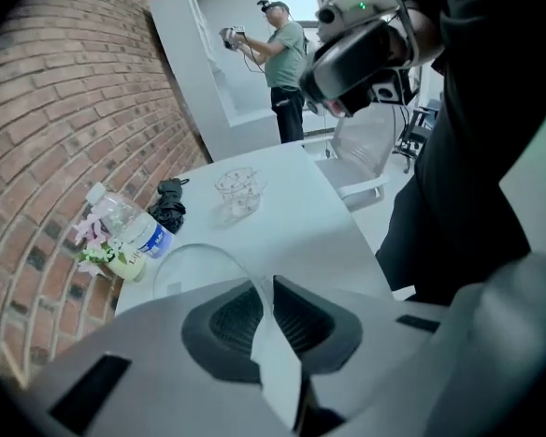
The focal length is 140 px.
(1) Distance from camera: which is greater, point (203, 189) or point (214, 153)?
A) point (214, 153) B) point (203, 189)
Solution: A) point (214, 153)
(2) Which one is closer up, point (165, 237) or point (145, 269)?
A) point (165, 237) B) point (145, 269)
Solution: A) point (165, 237)
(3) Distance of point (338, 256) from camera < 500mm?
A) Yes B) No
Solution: A) Yes
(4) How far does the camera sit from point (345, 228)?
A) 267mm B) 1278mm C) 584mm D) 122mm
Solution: A) 267mm
